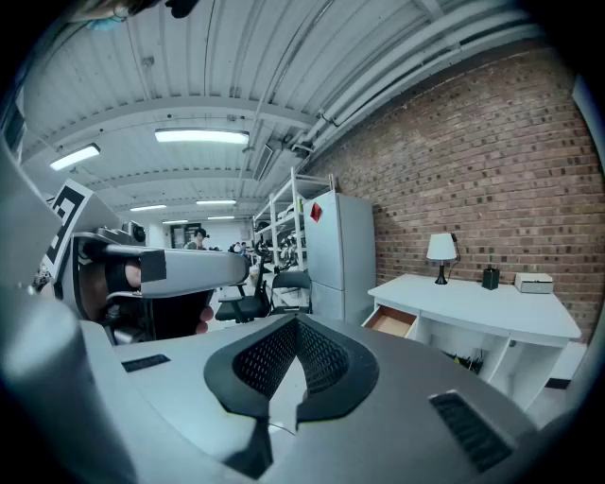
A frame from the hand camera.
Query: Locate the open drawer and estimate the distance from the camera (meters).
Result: column 391, row 321, 0.81 m
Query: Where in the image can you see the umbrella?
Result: I can't tell, because I don't see any umbrella.
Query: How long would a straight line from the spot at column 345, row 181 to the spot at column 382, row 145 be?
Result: The distance is about 0.64 m.
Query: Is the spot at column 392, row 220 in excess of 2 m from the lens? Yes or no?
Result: No.
